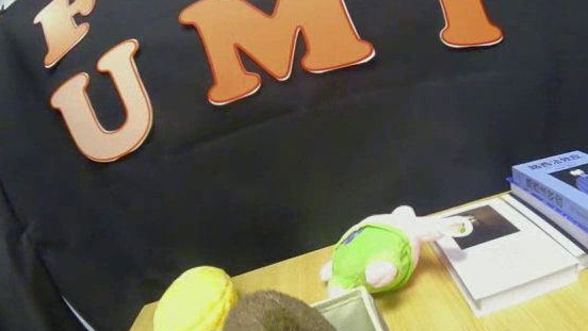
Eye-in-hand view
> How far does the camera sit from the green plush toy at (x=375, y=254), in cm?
43.1
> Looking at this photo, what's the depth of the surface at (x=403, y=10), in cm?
68.4
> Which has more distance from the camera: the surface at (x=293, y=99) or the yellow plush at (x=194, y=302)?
surface at (x=293, y=99)
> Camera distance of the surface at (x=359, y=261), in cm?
44.0
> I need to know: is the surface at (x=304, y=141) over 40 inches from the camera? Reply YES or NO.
NO
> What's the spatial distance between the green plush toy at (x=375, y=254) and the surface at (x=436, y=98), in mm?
472
